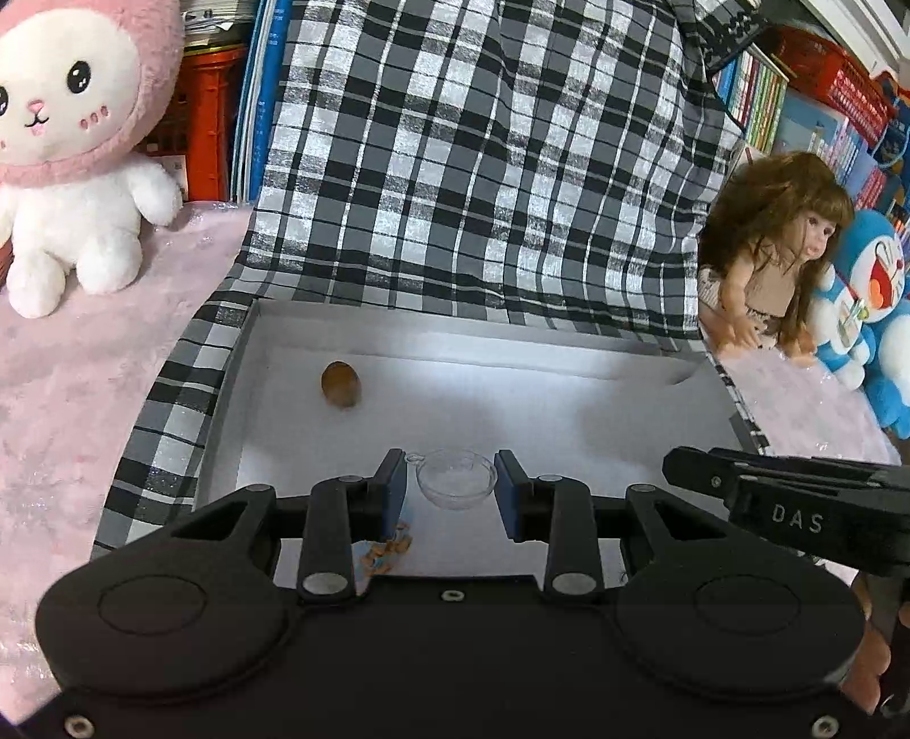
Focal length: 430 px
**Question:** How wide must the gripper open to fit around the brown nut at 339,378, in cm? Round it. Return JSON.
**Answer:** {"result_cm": 2}

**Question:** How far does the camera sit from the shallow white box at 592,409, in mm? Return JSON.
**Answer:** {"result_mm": 247}

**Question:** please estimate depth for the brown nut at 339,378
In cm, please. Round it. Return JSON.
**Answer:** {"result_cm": 20}

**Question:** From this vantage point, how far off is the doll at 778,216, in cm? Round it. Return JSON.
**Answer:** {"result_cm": 31}

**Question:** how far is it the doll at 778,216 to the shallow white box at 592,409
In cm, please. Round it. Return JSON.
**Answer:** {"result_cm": 29}

